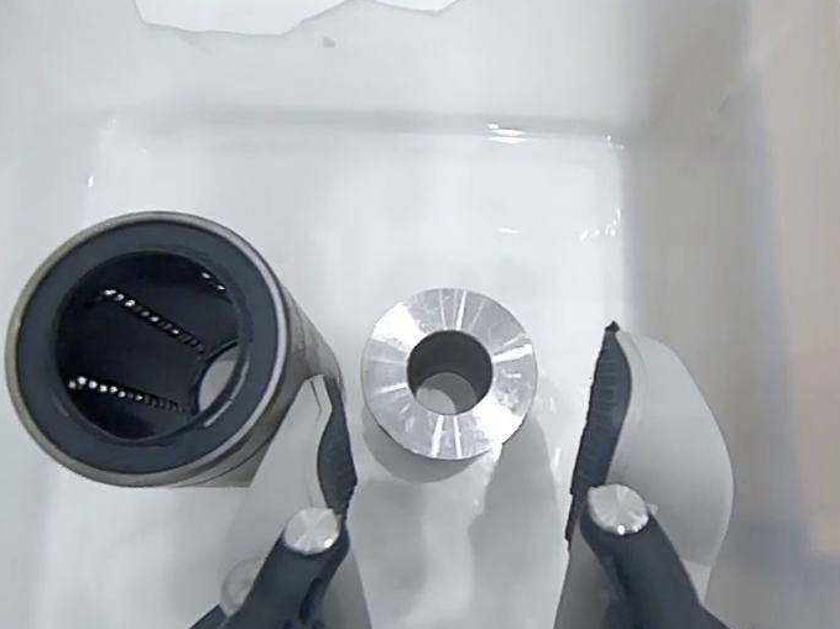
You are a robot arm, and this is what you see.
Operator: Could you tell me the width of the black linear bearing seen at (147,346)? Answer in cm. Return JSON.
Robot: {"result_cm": 5.4}
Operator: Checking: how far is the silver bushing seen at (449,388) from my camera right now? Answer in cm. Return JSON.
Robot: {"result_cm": 14.1}
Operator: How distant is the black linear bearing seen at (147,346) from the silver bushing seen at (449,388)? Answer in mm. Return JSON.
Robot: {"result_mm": 70}
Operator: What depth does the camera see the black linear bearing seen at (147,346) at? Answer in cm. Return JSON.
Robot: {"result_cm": 13.5}
